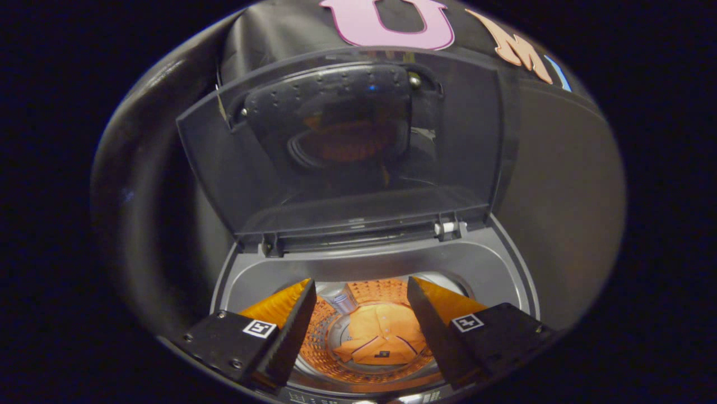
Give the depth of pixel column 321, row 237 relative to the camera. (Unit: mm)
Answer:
211 millimeters.
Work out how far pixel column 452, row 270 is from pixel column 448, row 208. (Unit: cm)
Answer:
10 centimeters.
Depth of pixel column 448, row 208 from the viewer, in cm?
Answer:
19 centimeters.
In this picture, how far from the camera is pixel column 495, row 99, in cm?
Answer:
11 centimeters.
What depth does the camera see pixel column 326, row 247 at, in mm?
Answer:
213 millimeters.
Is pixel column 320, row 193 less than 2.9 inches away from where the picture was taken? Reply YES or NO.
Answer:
NO.
